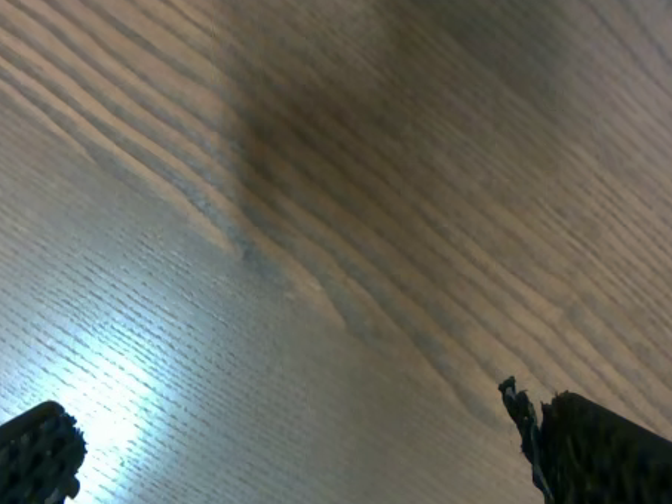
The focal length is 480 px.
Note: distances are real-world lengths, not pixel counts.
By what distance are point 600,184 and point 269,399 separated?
195mm

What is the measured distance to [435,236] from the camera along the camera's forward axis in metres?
0.233

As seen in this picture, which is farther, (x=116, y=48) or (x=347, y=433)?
(x=347, y=433)

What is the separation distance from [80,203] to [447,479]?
0.219 m

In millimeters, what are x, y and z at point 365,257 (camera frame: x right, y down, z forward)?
(14, 2, 228)

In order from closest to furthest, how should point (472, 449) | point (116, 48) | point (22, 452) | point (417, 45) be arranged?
point (22, 452) → point (116, 48) → point (417, 45) → point (472, 449)

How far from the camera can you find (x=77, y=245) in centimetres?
20.2

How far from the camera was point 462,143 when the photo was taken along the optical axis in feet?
0.761

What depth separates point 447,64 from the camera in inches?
8.96

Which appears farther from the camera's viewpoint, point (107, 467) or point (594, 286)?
point (594, 286)

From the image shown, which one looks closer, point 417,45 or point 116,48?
point 116,48

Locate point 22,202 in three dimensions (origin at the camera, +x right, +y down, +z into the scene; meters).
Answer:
(-0.133, -0.021, 0.197)

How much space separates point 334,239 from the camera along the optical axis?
0.735 feet

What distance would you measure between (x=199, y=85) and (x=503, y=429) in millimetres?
222

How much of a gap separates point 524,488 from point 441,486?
46 mm

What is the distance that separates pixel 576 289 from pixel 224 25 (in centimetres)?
21.1

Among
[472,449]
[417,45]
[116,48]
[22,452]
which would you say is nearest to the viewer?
[22,452]

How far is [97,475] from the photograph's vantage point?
21.2 centimetres

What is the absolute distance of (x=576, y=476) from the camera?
0.083 m

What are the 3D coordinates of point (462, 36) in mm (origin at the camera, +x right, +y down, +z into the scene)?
(58, -101, 228)

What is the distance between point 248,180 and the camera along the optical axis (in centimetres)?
21.4

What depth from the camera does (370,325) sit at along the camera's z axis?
231 mm

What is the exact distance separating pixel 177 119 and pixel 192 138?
1.0 cm
